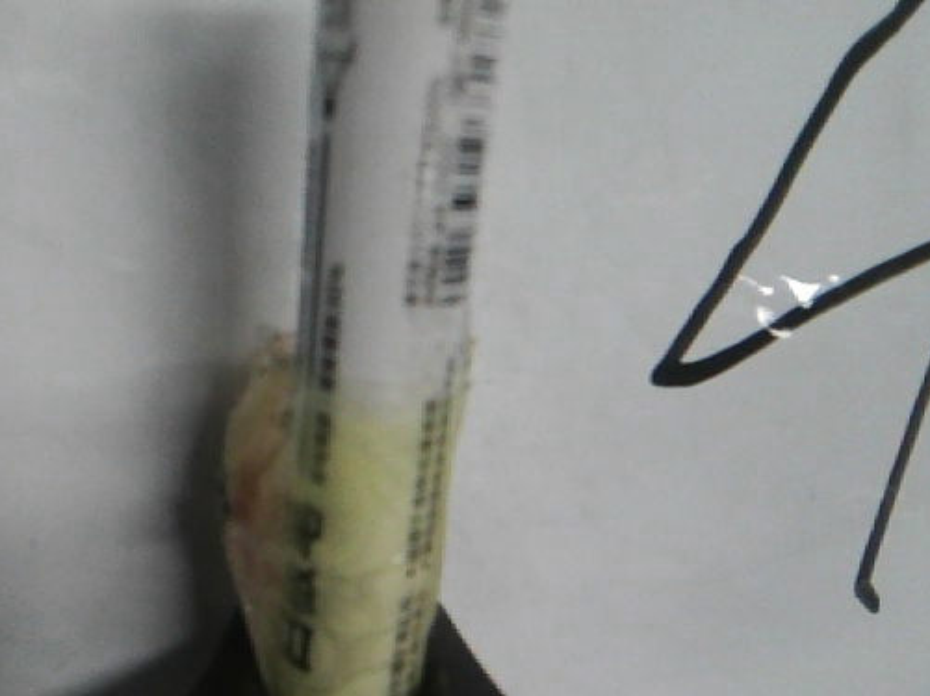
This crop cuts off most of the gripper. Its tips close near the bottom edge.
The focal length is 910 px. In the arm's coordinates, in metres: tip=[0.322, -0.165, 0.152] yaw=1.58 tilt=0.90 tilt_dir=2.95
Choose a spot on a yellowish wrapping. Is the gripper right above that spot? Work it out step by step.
Yellowish wrapping: at (342, 557)
Going straight down, the gripper lands at: (339, 668)
Error right in the picture ≈ -0.009 m
Error up in the picture ≈ 0.002 m
Picture right, in the arm's axes = (cos(yaw), sin(yaw)) = (cos(1.58), sin(1.58)) = (-0.009, 1.000)
Picture up, in the arm's axes = (-sin(yaw), cos(yaw)) = (-1.000, -0.009)
Move = error right * picture right + error up * picture up = -0.009 * (-0.009, 1.000) + 0.002 * (-1.000, -0.009) = (-0.002, -0.009) m
New position = tip + move = (0.322, -0.165) + (-0.002, -0.009) = (0.320, -0.174) m
Length of the move = sqrt((-0.002)^2 + (-0.009)^2) = 0.009 m
Lined up (within 0.02 m)? 0.009 < 0.02, so yes
